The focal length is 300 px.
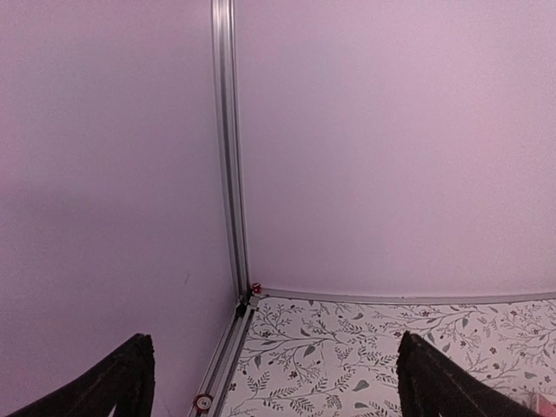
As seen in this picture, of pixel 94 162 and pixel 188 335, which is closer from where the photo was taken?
pixel 94 162

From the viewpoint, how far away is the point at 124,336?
27.5 cm

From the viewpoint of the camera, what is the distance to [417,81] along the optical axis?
437 millimetres

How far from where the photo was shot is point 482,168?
47.1cm

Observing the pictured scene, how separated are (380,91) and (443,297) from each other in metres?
0.476

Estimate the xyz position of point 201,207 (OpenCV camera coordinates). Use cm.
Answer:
(-12.1, 0.4, 47.3)

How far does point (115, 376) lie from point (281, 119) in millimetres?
491

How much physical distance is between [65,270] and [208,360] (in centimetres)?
40.1

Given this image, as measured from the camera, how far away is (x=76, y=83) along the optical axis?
0.194 meters

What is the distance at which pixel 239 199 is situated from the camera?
0.578 meters

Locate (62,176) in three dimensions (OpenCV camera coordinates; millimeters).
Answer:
(-170, -22, 193)

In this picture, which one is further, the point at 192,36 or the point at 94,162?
the point at 192,36

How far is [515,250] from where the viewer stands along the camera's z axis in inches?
20.43

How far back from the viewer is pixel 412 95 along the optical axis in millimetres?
449

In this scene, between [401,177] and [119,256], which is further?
[401,177]

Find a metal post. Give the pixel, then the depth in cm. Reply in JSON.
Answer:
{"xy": [228, 148], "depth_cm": 53.1}

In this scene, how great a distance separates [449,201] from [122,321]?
1.883ft

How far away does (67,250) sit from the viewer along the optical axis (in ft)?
0.663
